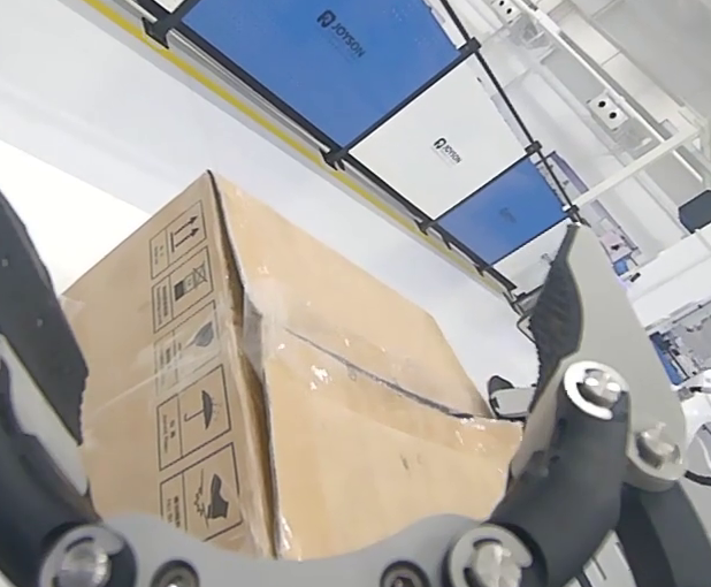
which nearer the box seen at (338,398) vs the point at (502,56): The box seen at (338,398).
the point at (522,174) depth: 4360 mm.
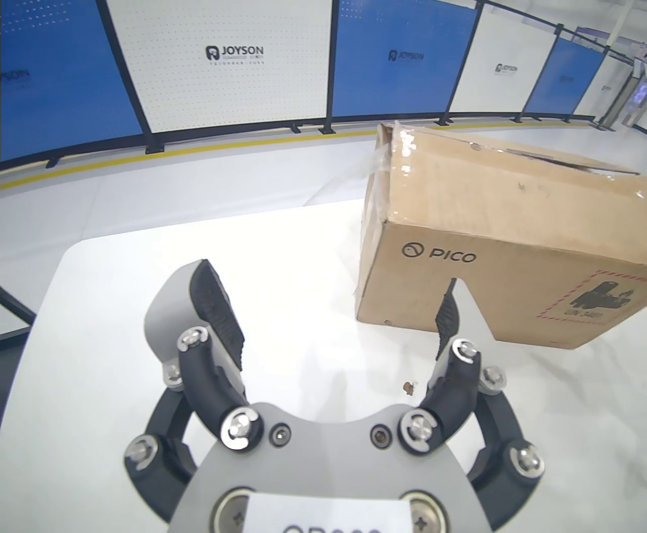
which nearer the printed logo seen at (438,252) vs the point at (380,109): The printed logo seen at (438,252).
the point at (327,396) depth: 254 mm.
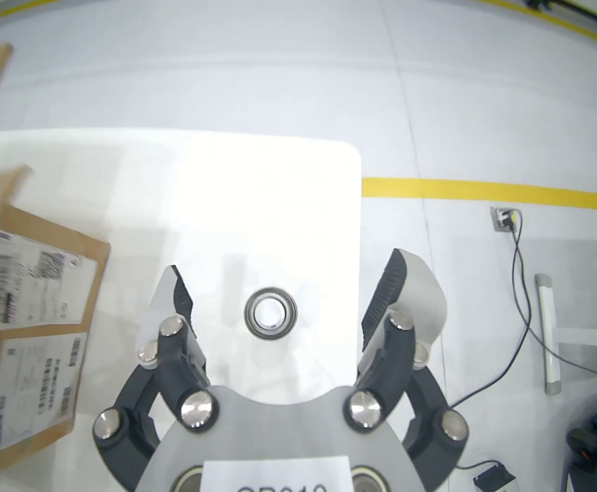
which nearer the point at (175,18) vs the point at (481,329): The point at (481,329).
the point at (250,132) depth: 1025 mm.
